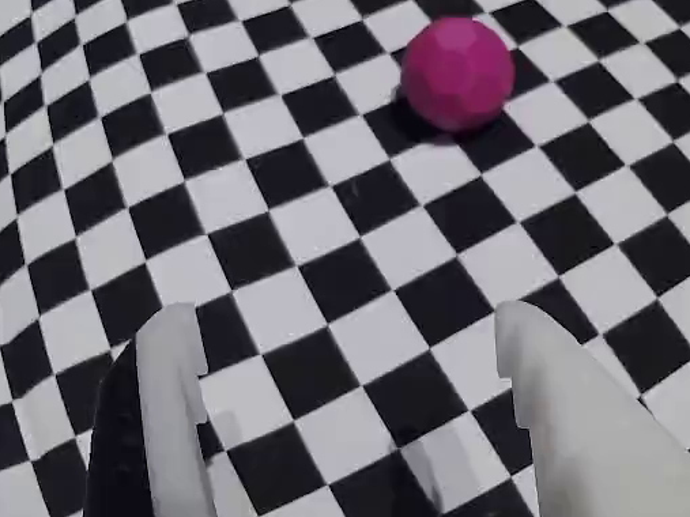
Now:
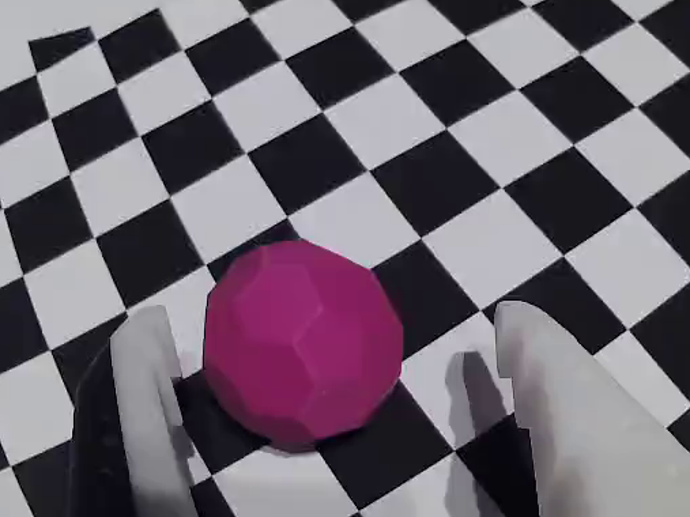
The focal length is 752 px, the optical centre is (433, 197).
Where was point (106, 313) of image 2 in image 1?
[322, 75]
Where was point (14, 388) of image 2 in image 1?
[250, 114]
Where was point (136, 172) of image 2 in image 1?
[339, 5]
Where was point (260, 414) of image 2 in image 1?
[439, 93]
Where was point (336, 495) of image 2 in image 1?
[467, 165]
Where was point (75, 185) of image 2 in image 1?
[295, 10]
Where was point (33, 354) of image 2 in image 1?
[266, 96]
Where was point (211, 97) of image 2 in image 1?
out of view
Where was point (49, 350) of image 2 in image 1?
[279, 94]
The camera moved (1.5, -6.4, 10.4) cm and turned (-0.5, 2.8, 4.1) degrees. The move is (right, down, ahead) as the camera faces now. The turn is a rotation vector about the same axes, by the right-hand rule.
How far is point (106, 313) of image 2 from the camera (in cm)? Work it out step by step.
In image 1: (322, 75)
Lens distortion: too large to triangulate
Estimated depth ≈ 13.9 cm
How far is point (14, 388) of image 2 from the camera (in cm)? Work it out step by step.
In image 1: (250, 114)
Lens distortion: too large to triangulate
Estimated depth ≈ 12.7 cm
